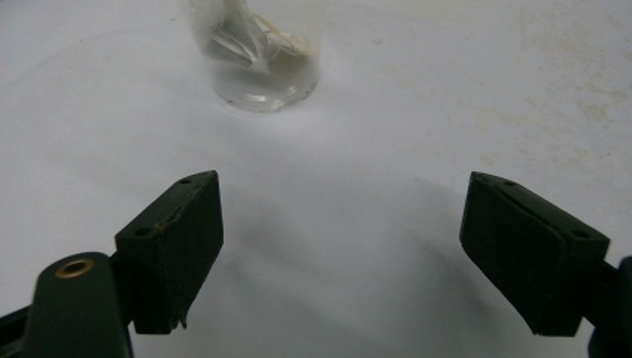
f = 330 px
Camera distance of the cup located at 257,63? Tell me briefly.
In camera coordinates, the cup located at 257,63 has a depth of 5.2 in.
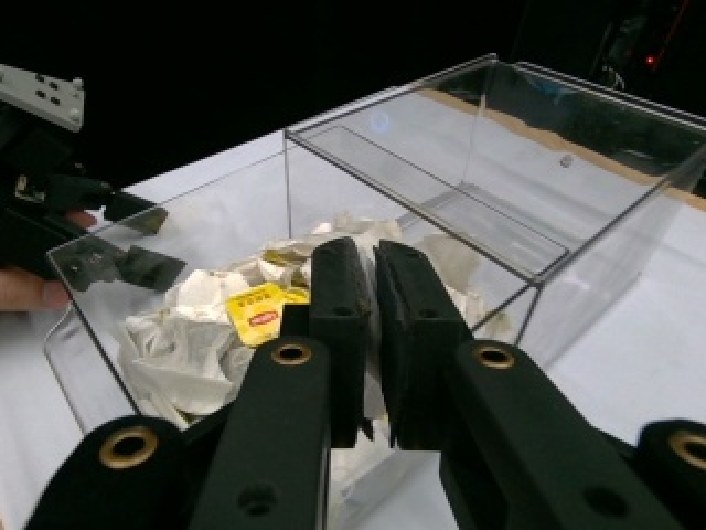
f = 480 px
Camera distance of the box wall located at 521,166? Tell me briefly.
In camera coordinates, the box wall located at 521,166 has a depth of 14.5 in.
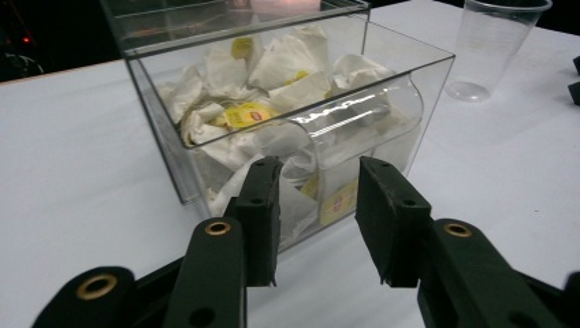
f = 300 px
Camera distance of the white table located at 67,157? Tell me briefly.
In camera coordinates, the white table located at 67,157 has a depth of 10.2 in.
